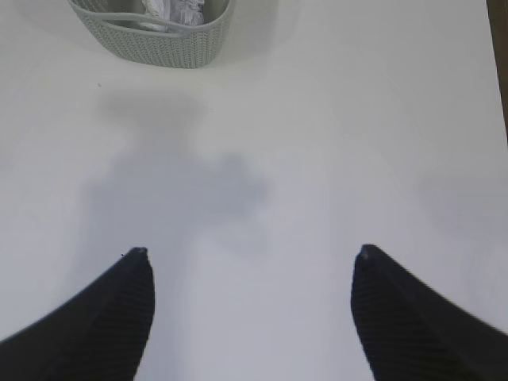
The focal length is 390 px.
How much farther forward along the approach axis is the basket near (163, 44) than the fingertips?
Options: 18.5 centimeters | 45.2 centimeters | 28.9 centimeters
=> 28.9 centimeters
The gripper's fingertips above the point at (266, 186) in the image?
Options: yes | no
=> no
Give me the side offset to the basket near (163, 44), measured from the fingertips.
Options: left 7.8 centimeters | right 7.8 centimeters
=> left 7.8 centimeters
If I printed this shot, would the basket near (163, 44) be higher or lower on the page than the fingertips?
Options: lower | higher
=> higher
